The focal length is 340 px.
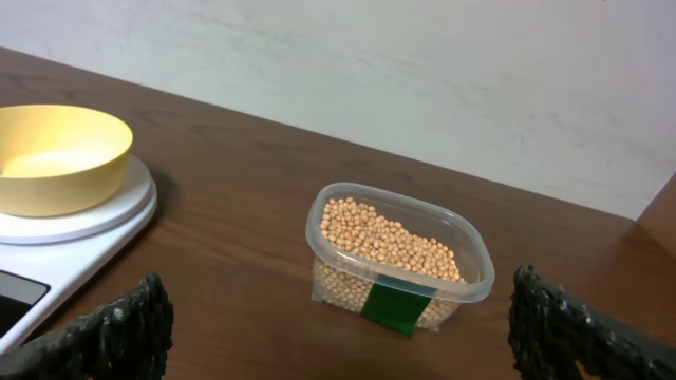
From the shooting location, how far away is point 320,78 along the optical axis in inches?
22.42

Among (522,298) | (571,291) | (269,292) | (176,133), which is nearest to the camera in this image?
(522,298)

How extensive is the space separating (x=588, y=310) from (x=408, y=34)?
0.524 meters

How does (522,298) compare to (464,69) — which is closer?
(522,298)

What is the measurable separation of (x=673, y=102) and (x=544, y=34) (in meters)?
0.239

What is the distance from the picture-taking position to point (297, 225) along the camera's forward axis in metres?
0.383

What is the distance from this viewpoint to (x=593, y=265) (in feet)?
1.457

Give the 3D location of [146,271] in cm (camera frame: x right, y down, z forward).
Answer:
(-16.0, 7.1, 29.0)

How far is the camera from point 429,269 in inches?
11.83

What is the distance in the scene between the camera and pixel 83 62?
1.953ft

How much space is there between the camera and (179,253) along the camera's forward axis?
1.030ft

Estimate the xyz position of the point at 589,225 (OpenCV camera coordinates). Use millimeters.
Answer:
(405, 59, 540)

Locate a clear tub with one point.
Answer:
(398, 257)

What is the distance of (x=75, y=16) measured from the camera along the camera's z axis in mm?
557

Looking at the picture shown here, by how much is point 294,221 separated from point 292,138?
8.70 inches

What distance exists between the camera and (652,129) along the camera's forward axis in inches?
21.77

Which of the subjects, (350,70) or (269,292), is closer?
(269,292)

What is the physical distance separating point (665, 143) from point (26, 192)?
0.830m
